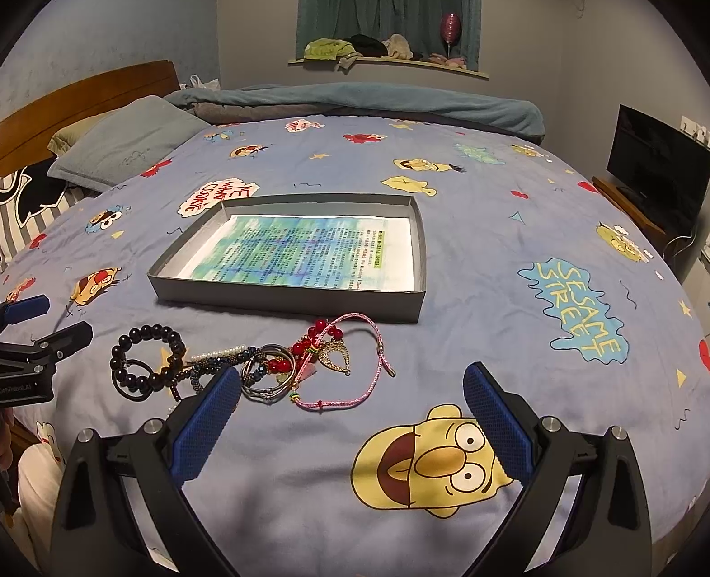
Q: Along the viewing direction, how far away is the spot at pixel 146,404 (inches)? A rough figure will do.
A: 7 inches
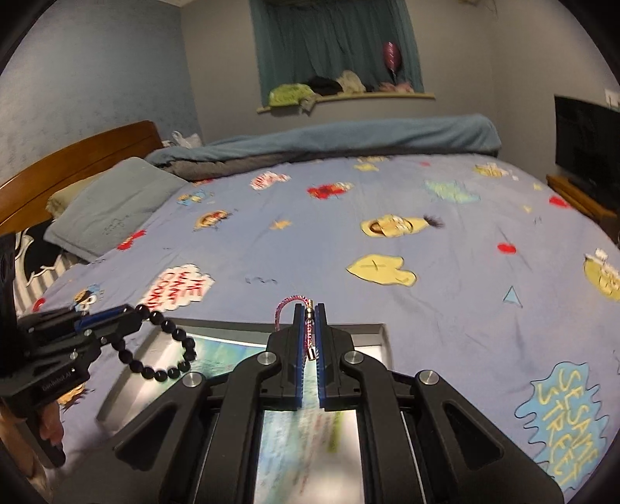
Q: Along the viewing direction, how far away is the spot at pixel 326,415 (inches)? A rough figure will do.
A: 7 inches
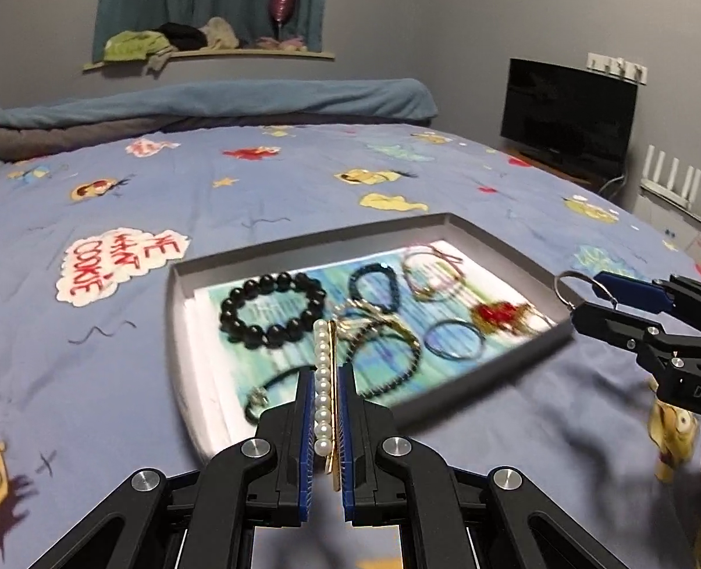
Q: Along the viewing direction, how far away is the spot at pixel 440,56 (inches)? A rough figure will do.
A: 81 inches
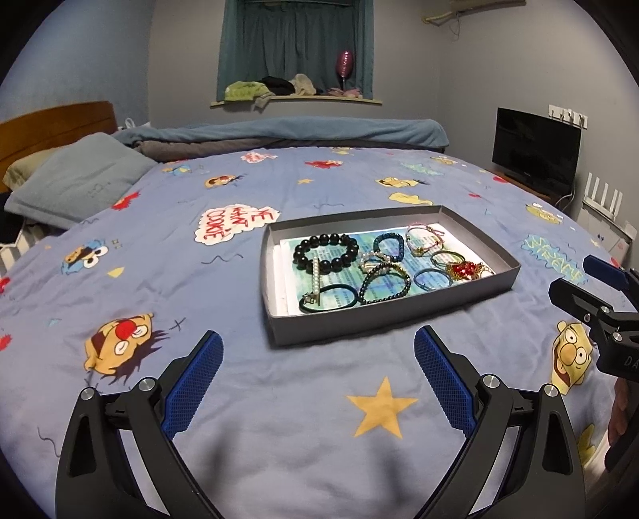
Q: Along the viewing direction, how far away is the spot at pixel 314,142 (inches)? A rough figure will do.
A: 43 inches
